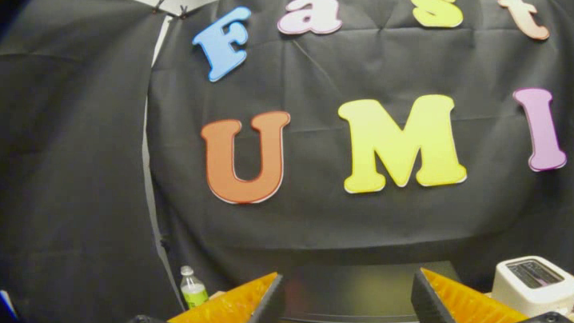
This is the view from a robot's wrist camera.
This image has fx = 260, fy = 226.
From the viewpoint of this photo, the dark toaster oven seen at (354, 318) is 28.6 cm away.
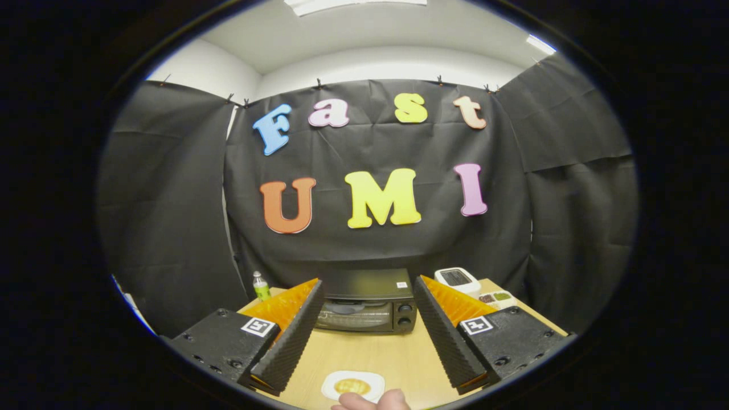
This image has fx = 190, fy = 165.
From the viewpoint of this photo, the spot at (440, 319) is 8.1 cm away.
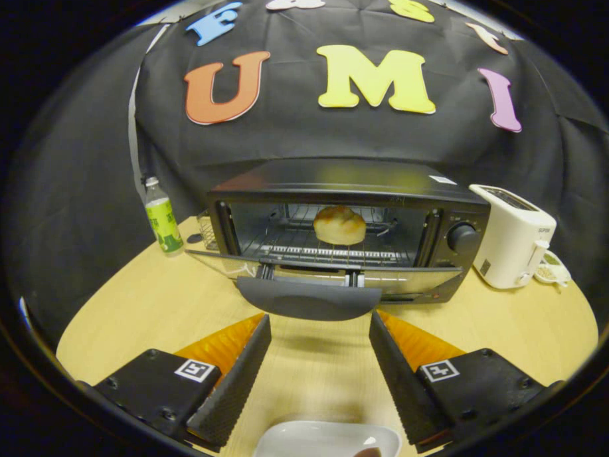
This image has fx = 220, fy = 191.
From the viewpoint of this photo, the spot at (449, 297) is 23.9 cm away.
